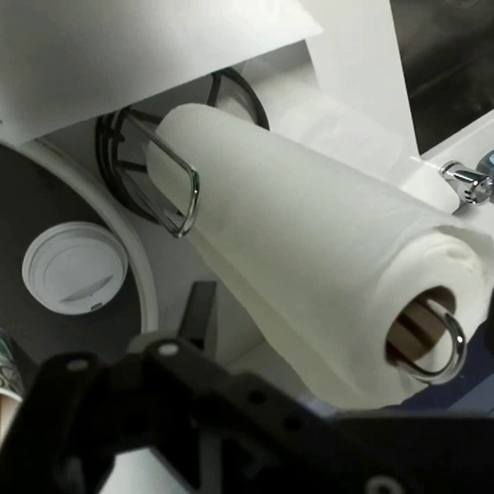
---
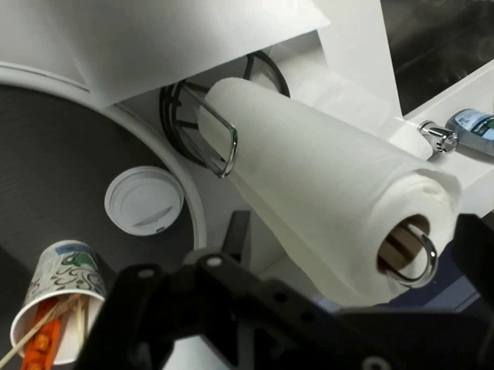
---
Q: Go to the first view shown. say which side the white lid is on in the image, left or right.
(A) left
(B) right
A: (A) left
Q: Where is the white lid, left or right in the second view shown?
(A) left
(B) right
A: (A) left
